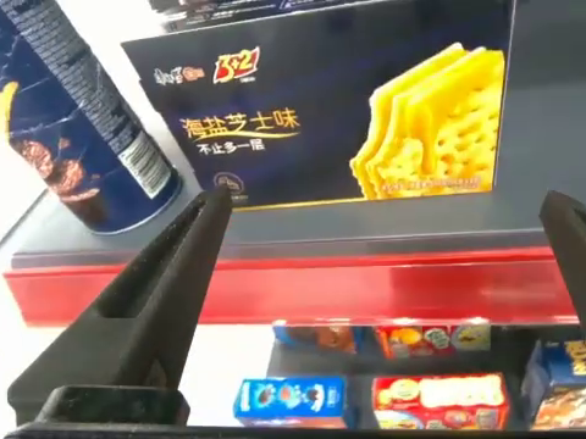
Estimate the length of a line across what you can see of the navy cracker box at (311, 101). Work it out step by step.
True size ≈ 16.5 cm
Edges: (157, 108), (502, 93)
Size in the image = √((502 − 157)² + (108 − 93)²) = 345 px
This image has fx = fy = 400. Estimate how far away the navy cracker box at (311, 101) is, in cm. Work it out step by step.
Depth = focal length × true size / size in the image = 400 × 16.5 / 345 = 19.1 cm
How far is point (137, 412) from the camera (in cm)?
6.3
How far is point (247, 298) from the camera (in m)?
0.23
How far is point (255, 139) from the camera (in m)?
0.20
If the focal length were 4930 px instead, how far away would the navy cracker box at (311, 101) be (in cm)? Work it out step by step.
Depth = focal length × true size / size in the image = 4930 × 16.5 / 345 = 235.8 cm
